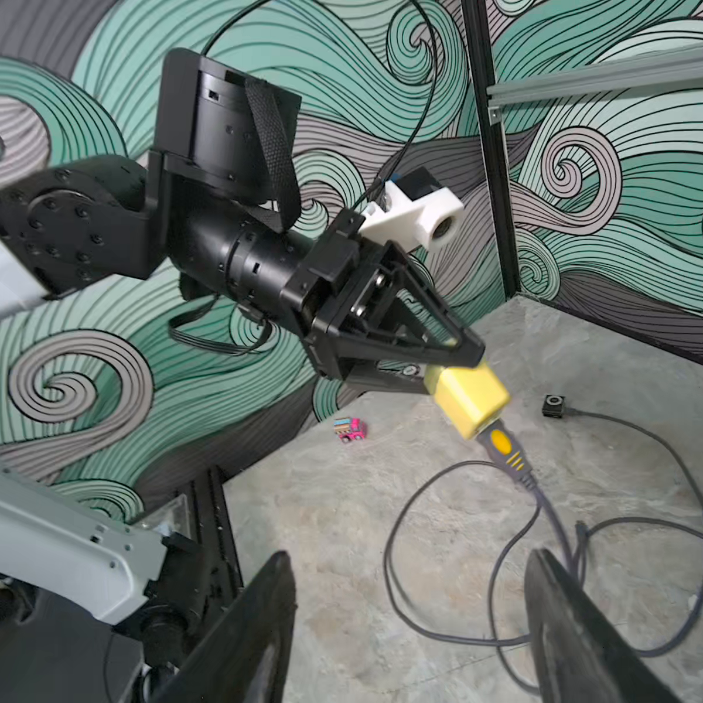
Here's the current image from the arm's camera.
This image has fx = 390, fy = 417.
Operator: How wide is the yellow block located at x=468, y=391, so I know how far to open the claw? Use millimetres.
Robot: 34 mm
Operator: depth check: the toy car vs the yellow block located at x=468, y=391, which is farther
Robot: the toy car
Operator: If you stretched a string from the yellow block located at x=468, y=391 straight to the toy car located at x=347, y=426, how long would it be? Use millimetres.
Robot: 506 mm
